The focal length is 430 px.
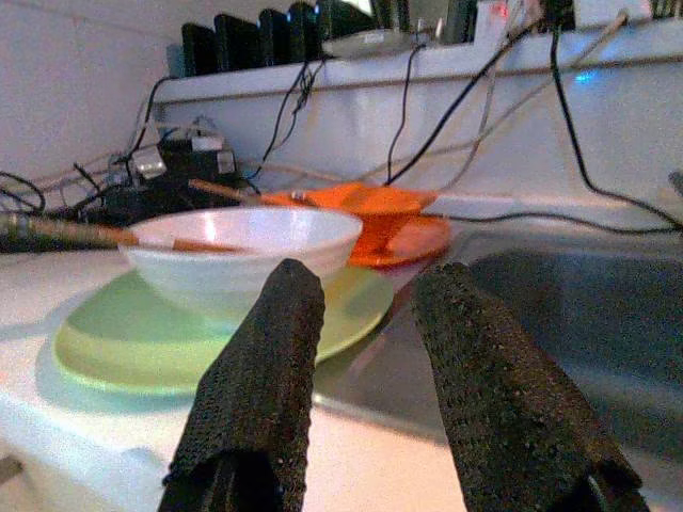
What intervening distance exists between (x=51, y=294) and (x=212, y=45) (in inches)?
25.02

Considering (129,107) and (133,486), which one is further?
(129,107)

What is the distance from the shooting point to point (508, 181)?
0.580 m

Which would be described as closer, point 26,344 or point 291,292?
point 291,292

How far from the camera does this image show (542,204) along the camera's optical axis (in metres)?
0.565

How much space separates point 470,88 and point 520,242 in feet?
0.634

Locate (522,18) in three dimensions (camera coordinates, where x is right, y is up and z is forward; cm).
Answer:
(22.0, 28.2, 51.9)

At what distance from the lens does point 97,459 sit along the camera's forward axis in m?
0.201

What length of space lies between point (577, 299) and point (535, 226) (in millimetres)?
111

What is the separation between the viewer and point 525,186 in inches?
22.54

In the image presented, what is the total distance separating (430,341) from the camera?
92 mm

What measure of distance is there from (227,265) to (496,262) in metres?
0.346

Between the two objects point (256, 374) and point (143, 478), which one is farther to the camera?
point (143, 478)

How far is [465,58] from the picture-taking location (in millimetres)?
547

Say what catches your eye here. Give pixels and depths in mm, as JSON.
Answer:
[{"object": "orange plate", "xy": [411, 240], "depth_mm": 459}]

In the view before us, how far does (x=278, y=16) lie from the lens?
75.2 cm

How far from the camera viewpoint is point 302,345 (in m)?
0.075

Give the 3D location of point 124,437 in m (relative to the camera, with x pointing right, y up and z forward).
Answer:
(-0.103, -0.089, 0.200)
